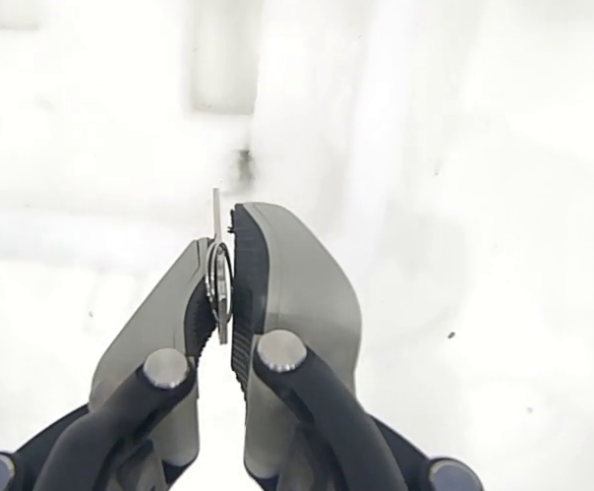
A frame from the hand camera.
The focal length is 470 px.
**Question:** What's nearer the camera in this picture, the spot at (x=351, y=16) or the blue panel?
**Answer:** no blue panel visible

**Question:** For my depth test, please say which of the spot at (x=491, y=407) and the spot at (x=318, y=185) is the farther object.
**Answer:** spot at (x=491, y=407)

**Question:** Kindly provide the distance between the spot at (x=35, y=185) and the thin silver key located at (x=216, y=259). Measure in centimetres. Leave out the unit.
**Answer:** 11.2

